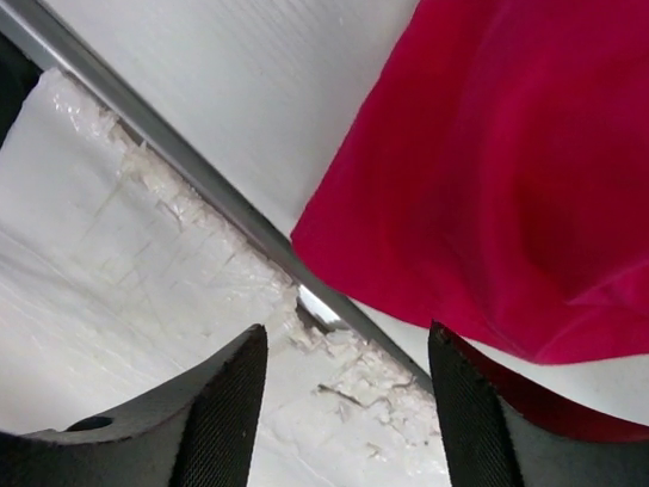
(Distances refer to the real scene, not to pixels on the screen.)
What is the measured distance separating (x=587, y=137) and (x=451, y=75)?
0.151 ft

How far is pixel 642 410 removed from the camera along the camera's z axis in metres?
0.204

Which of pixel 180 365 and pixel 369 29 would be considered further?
pixel 180 365

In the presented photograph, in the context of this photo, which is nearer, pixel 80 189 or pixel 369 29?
pixel 369 29

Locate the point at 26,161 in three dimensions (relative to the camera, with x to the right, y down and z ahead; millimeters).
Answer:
(-116, -32, 190)

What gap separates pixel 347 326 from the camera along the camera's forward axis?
0.677 feet

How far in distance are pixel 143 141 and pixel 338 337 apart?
4.41 inches

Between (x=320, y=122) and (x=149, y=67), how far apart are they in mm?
63

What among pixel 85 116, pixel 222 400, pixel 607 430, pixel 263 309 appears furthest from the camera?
pixel 263 309

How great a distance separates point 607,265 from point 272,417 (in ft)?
0.593

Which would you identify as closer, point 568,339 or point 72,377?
point 568,339

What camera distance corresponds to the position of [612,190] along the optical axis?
0.121m

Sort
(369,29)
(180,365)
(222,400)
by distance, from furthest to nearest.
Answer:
(180,365) > (369,29) > (222,400)

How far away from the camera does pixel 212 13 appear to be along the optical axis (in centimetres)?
15.7

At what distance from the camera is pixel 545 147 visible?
0.128 meters

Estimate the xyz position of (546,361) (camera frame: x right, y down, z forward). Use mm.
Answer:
(94, 50, 191)

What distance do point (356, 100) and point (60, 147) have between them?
0.369 feet

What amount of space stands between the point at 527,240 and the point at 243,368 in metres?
0.097

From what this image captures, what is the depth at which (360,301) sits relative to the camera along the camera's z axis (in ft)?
0.632

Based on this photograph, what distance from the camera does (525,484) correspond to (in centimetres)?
6.7

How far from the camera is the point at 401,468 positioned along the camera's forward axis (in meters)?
0.247

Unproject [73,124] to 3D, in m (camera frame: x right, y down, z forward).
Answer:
(-0.091, -0.043, 0.177)

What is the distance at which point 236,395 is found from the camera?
0.111m
